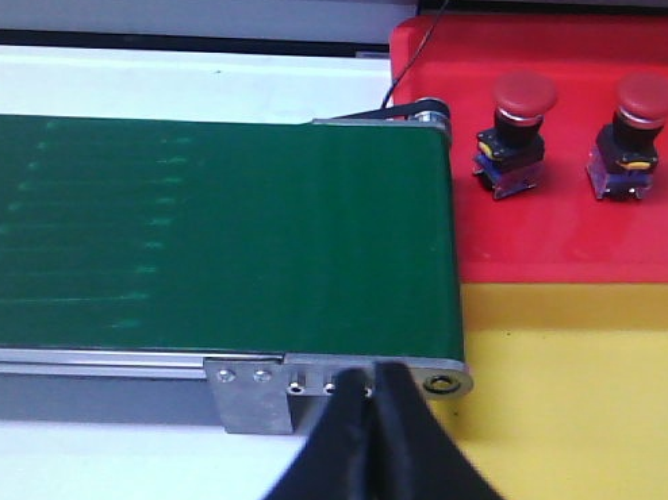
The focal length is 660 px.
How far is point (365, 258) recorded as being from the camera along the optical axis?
0.31m

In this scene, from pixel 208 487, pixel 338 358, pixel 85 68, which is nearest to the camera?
pixel 338 358

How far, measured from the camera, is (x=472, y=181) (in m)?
0.44

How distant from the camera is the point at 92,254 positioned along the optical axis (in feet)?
1.04

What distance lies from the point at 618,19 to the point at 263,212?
334 mm

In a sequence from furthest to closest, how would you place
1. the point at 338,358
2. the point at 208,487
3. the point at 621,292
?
the point at 621,292, the point at 208,487, the point at 338,358

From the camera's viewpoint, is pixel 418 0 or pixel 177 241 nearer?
pixel 177 241

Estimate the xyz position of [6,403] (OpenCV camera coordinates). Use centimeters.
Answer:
(-16.3, 7.7, 34.6)

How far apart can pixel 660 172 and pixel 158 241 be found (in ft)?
1.08

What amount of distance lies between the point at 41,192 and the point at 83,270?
5.9cm

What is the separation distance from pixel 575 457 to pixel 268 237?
182mm

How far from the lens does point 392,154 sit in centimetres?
35.7

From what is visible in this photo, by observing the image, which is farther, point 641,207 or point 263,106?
point 263,106

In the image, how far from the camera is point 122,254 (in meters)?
0.32

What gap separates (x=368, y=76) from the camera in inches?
20.38

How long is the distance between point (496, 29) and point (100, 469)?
399 mm

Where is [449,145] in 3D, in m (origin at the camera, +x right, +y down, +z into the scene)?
(0.065, -0.059, 0.371)

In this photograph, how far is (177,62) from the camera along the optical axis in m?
0.53

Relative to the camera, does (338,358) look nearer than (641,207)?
Yes

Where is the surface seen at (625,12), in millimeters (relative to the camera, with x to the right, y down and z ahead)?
(221, -180, 495)

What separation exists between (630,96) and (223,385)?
272 millimetres

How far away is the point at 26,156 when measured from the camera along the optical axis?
14.15 inches

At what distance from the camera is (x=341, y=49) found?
1.759 feet
